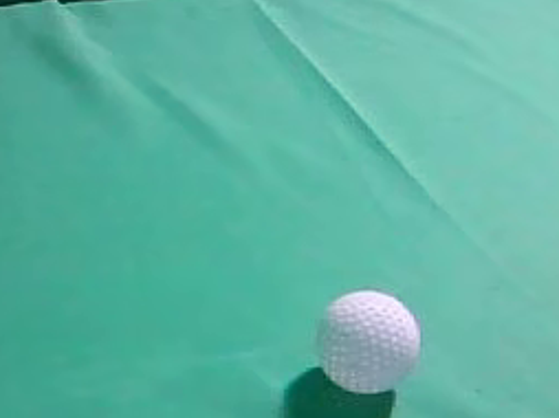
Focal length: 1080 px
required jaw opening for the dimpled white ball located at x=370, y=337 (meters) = 0.037
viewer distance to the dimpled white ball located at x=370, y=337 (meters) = 0.397
